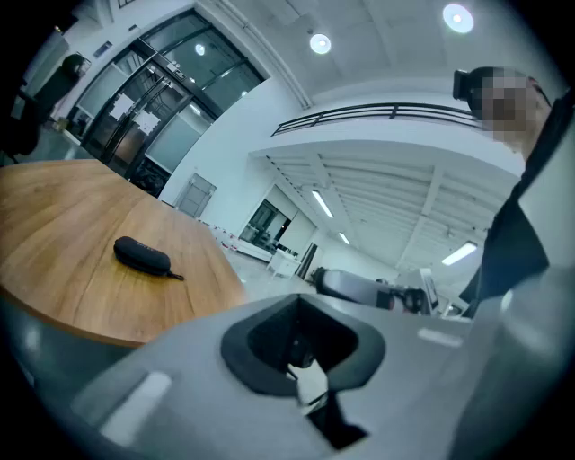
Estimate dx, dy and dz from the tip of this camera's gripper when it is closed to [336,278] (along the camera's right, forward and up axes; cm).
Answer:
(3.2, 1.3, 0.5)

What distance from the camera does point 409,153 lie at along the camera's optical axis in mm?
1015

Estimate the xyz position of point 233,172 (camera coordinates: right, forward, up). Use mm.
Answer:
(-1456, 2921, 1342)

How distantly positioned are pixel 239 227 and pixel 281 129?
2757 mm

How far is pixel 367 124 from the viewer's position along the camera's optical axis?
1.288m

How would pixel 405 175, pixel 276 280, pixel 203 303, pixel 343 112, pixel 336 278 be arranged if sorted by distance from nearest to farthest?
pixel 336 278
pixel 203 303
pixel 405 175
pixel 343 112
pixel 276 280

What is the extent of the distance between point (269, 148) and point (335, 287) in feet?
9.541

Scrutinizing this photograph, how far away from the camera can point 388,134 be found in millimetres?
1067

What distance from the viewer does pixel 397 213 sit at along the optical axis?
7.027ft

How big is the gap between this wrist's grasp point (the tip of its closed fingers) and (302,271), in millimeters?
5384

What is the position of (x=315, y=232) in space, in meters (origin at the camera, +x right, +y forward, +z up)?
(0.882, 5.596, -0.154)

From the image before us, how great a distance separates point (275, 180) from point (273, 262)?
2.412m

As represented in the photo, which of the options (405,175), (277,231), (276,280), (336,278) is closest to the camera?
(336,278)

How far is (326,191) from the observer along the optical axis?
2991 mm

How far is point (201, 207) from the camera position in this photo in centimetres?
270.8

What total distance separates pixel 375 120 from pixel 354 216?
2.383 metres

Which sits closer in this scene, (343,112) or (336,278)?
(336,278)

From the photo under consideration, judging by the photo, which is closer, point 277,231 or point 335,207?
point 335,207

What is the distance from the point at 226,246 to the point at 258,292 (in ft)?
4.900

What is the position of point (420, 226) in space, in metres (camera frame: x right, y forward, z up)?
(2.236, 1.895, 0.030)

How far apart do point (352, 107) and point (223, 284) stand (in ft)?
9.888

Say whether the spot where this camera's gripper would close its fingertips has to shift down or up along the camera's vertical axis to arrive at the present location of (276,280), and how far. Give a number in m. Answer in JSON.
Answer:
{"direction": "down", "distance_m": 1.394}

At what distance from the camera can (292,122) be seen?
2849 mm

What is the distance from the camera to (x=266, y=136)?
3068 mm

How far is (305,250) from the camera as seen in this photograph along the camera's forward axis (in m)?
5.662

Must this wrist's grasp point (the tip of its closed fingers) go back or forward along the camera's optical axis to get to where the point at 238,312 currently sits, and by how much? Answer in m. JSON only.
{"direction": "back", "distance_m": 0.037}

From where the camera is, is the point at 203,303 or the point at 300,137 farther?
the point at 300,137
